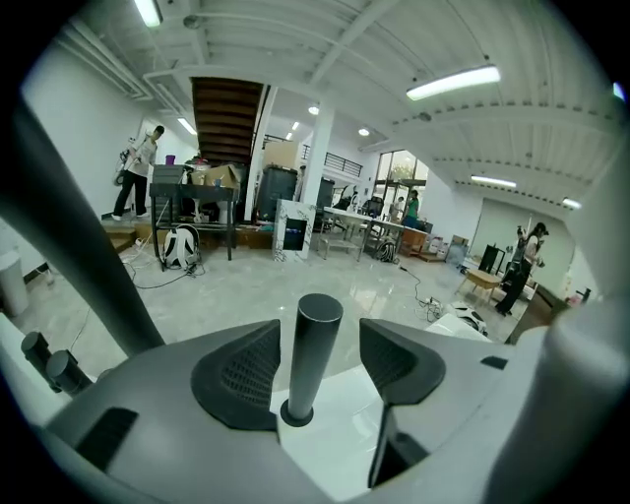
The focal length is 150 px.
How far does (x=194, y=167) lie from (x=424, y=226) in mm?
6520

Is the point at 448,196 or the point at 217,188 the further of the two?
the point at 448,196

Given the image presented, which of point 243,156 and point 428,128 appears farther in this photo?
point 243,156

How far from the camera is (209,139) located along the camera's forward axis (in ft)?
7.764

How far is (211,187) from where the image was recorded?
1306 mm

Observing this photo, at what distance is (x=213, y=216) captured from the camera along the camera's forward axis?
80.03 inches

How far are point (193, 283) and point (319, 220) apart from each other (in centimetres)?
218.6

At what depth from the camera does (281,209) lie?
173.4 cm

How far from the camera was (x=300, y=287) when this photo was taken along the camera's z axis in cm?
147.7

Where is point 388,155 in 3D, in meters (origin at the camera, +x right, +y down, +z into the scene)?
(3.323, -4.551, 6.037)

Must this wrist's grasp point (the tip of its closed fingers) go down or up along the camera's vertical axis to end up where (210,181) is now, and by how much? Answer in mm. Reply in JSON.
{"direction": "up", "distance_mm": 939}

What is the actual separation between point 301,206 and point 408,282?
196.7 centimetres

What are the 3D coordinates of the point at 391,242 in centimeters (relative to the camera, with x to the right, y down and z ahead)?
(144.3, -14.5, 279.1)

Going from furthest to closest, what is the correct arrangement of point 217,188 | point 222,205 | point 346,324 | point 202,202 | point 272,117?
1. point 272,117
2. point 222,205
3. point 202,202
4. point 217,188
5. point 346,324

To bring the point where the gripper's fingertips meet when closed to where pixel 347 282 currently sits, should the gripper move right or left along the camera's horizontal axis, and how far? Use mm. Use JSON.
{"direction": "right", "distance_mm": 351}

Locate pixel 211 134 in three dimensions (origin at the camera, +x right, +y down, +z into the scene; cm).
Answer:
(-233.7, -251.6, 231.7)

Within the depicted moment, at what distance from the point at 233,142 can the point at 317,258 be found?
3.161 metres

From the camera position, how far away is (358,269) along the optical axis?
225.1 cm

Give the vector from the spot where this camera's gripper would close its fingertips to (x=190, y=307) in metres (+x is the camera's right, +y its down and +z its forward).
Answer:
(-0.957, 0.375, 0.749)

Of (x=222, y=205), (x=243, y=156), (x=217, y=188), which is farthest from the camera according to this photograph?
(x=243, y=156)

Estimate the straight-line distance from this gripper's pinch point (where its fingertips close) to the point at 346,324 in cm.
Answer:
115.6

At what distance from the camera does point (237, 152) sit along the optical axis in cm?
287.1

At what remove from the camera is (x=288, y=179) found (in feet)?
7.449

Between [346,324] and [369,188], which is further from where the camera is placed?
[369,188]

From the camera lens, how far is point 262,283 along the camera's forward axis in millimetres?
1394

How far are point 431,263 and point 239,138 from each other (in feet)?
19.162

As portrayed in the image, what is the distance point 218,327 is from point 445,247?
19.732 ft
